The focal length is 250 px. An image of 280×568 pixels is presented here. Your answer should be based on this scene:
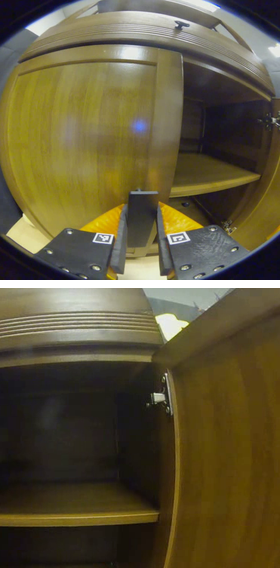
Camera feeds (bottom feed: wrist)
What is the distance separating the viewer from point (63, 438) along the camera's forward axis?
1.915 ft

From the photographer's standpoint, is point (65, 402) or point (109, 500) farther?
point (65, 402)

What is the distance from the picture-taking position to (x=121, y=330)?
0.921 feet

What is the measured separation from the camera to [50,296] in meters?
0.270

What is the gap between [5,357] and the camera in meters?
0.247

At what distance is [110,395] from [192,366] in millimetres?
424

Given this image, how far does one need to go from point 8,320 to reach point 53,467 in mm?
427

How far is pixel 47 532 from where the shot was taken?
1.819 feet

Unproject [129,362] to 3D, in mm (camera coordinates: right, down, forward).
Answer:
(-7, -93, 300)

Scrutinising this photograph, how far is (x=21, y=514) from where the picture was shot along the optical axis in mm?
232

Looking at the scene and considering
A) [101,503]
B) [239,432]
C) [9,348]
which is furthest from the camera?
[101,503]

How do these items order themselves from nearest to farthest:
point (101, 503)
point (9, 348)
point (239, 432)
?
1. point (239, 432)
2. point (9, 348)
3. point (101, 503)

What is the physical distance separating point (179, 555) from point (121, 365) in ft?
0.872

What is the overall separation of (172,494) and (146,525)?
0.384ft

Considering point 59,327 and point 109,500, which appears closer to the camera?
point 59,327

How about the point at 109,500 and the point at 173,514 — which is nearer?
the point at 173,514

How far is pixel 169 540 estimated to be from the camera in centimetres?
24.7

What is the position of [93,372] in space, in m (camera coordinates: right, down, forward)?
(-0.061, -0.094, 0.348)

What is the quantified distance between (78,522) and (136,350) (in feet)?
0.785

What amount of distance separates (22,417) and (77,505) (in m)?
0.371

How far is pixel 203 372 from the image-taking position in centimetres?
20.9

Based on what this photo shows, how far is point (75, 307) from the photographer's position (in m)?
0.273

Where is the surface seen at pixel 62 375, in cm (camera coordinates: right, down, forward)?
(-11.3, -9.4, 35.9)
